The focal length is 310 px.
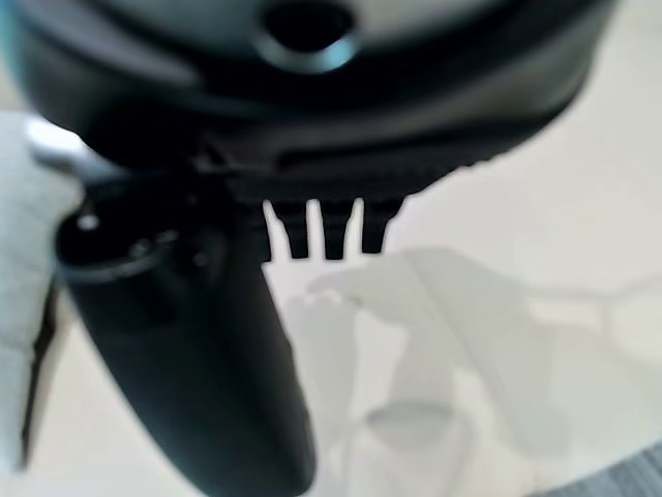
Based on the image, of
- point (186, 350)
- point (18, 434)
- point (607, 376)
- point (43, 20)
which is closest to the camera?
point (43, 20)

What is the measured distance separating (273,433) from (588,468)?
0.583ft

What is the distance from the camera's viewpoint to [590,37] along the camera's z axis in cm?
9.0

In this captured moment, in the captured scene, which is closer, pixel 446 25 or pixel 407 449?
pixel 446 25

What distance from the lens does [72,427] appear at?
0.266 meters

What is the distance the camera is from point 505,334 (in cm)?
18.8

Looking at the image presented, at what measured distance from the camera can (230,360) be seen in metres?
0.068

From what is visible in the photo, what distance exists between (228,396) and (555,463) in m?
0.186

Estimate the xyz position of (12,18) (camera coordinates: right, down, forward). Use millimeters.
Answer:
(-44, -34, 42)

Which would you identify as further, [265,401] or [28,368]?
[28,368]

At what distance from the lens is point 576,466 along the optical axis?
16.1 centimetres

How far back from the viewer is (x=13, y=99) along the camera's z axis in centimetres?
39.5

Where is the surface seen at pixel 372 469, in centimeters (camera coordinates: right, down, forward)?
(2.5, 12.4, 18.5)

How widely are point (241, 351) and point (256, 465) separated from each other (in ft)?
0.114

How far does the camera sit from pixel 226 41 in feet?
0.143

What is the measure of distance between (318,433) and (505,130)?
0.668 feet

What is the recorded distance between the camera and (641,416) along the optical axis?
0.158 metres

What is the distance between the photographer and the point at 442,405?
0.185 metres

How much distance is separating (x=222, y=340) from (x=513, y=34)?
0.072 m

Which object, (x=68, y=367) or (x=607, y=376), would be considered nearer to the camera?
(x=607, y=376)

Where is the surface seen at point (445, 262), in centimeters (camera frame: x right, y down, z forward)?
(8.0, 0.2, 21.6)

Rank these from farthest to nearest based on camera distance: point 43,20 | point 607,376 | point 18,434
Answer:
point 18,434, point 607,376, point 43,20

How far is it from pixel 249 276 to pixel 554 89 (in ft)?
0.219
